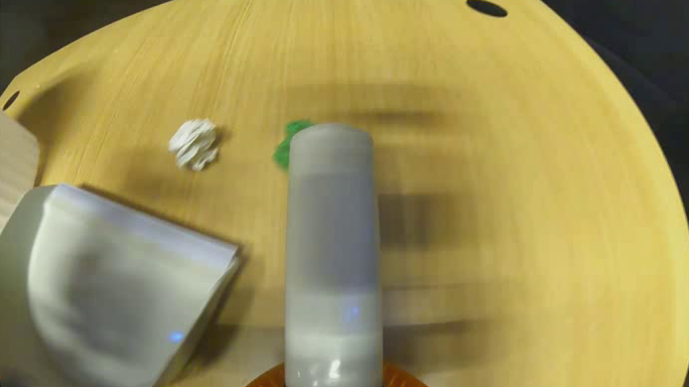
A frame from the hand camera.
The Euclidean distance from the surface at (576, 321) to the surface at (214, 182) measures 29.6 centimeters.
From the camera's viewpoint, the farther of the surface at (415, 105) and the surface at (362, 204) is the surface at (415, 105).
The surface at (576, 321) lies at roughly 17.0 centimeters from the camera.
